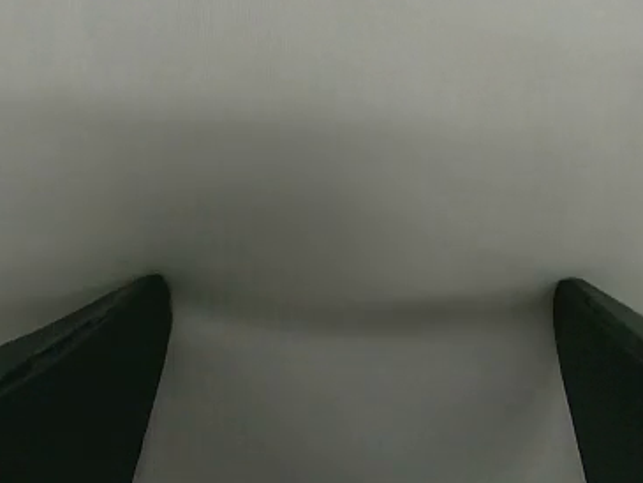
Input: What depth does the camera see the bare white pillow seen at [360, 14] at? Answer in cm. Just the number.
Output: 12.6
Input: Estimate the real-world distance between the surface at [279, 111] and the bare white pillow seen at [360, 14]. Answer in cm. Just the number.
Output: 2.3
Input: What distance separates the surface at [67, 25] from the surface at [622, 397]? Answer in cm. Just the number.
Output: 11.1
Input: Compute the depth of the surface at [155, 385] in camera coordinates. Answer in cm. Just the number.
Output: 14.6
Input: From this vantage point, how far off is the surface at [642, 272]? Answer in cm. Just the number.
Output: 14.6
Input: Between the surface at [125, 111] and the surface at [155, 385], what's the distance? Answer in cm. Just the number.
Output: 5.6
